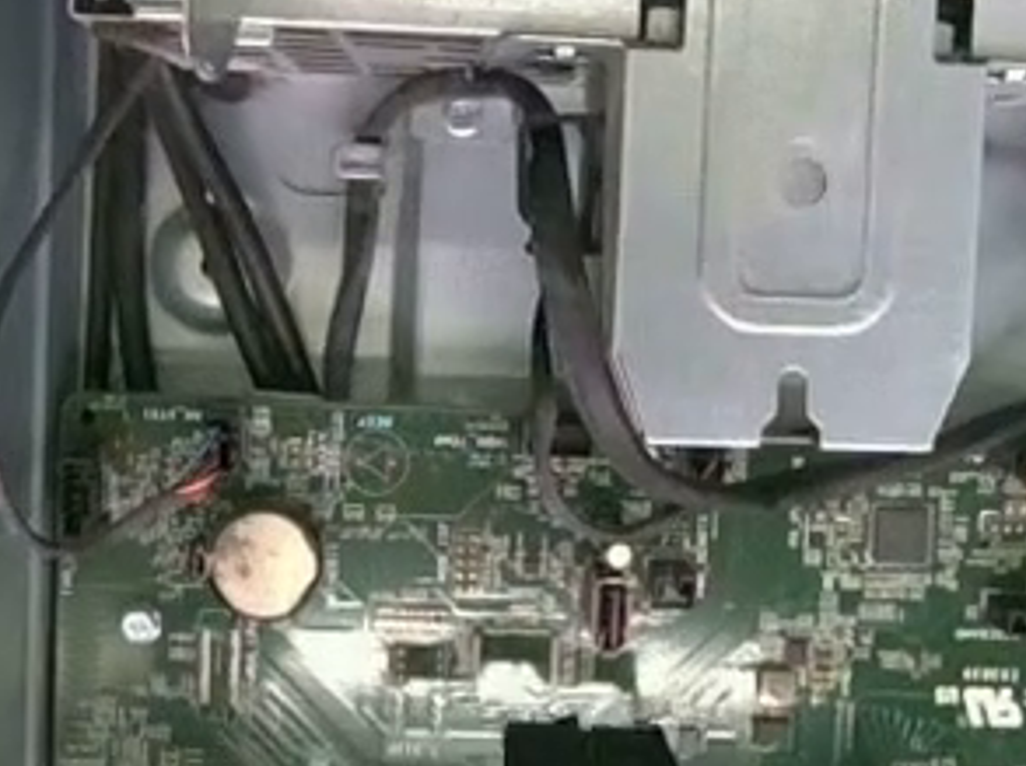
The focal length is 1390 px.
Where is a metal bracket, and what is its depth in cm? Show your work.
Location: (800, 155)
Endpoints: (618, 109), (982, 122)
Span in pixels = √((982 - 618)² + (122 - 109)²) = 364 px
Actual span ≈ 4.9 cm
Depth = focal length × actual span / span in pixels = 1390 × 4.9 / 364 = 18.7 cm
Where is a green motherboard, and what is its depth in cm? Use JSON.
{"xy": [915, 669], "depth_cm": 27.3}
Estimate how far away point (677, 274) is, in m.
0.184
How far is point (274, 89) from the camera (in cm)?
28.1
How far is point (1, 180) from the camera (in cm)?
23.0
